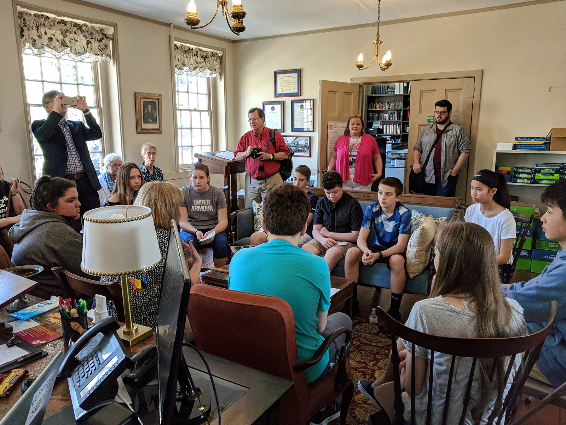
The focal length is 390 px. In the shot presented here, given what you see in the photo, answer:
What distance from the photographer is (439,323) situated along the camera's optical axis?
1250mm

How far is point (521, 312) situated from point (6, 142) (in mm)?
4748

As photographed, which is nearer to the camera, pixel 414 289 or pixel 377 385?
pixel 377 385

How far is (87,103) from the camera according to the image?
16.4ft

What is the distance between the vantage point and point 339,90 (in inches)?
219

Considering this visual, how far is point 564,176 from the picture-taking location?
4.41 metres

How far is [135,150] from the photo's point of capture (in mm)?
5359

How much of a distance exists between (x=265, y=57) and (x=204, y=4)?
1930mm

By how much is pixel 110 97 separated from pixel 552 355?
5.36 m

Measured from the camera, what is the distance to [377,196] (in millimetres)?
3186

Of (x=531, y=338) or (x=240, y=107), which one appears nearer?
(x=531, y=338)

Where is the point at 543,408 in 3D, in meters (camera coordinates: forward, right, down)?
(2.00, 1.34, 1.01)

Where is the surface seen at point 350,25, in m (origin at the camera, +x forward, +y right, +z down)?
(5.71, 1.00, -2.75)

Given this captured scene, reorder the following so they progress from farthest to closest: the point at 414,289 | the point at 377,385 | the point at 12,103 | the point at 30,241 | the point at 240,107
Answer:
the point at 240,107, the point at 12,103, the point at 414,289, the point at 30,241, the point at 377,385

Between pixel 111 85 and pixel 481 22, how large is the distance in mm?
4811

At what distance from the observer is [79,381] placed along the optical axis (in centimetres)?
100

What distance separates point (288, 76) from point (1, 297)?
5.70 metres

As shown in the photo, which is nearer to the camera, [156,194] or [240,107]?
[156,194]

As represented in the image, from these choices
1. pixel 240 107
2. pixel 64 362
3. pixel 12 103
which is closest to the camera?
pixel 64 362

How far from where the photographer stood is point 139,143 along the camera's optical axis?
5414 millimetres

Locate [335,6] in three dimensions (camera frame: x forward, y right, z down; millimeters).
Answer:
(4836, 659, -2566)

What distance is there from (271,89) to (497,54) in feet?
11.0

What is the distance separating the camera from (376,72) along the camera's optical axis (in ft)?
18.5
